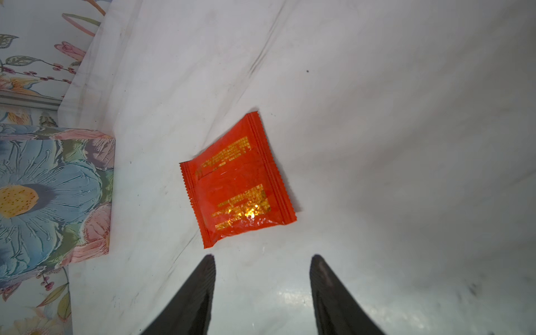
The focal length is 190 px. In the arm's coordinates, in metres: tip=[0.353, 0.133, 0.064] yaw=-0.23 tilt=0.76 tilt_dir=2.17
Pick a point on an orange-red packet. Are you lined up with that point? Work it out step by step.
Orange-red packet: at (238, 185)
Spot straight below the gripper: (299, 233)
Gap right in the picture: about -0.044 m
Gap up in the picture: about 0.032 m
Picture right, in the arm's axes = (cos(yaw), sin(yaw)) = (cos(-0.23), sin(-0.23)) = (0.974, -0.228)
Picture up, in the arm's axes = (-sin(yaw), cos(yaw)) = (0.228, 0.974)
Move = gap right * picture right + gap up * picture up = -0.044 * (0.974, -0.228) + 0.032 * (0.228, 0.974) = (-0.036, 0.041) m
Goal = tip + move = (0.353, 0.133) + (-0.036, 0.041) = (0.317, 0.174) m
Distance to move = sqrt((-0.036)^2 + 0.041^2) = 0.055 m
Lined up (within 0.02 m)? 0.055 >= 0.02, so no
